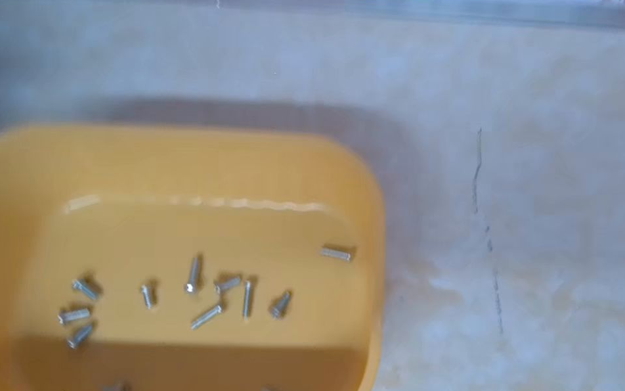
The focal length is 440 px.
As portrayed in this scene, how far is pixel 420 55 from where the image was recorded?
0.367 meters

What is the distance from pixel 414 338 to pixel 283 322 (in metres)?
0.087

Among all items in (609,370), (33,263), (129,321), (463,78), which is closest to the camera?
(609,370)

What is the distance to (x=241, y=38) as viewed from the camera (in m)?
0.393

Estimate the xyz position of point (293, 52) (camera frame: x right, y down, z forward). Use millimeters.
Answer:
(-11, -103, 382)

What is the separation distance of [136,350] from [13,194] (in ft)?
0.374

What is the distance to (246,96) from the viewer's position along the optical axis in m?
0.369

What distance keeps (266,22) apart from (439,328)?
0.270 meters

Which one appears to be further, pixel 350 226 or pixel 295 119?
pixel 295 119

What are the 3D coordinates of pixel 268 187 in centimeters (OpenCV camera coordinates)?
(-2.6, -0.3, 31.0)

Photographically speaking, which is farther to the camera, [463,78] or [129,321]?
[463,78]

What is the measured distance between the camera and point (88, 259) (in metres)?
0.323

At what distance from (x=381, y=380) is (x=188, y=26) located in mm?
304

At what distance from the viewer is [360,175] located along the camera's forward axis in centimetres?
25.6

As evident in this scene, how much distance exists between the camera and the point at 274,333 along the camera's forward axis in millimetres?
286

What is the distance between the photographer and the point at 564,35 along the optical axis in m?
0.361

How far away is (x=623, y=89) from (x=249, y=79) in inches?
11.69

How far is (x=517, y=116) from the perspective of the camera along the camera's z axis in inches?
13.12

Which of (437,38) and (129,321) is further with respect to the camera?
(437,38)

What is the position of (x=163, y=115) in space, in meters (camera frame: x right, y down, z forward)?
(-0.107, -0.052, 0.370)

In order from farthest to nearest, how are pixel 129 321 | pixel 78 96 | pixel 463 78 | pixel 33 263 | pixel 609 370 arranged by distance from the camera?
1. pixel 78 96
2. pixel 463 78
3. pixel 33 263
4. pixel 129 321
5. pixel 609 370

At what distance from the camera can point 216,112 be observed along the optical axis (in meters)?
0.366

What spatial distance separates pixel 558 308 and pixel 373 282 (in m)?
0.142
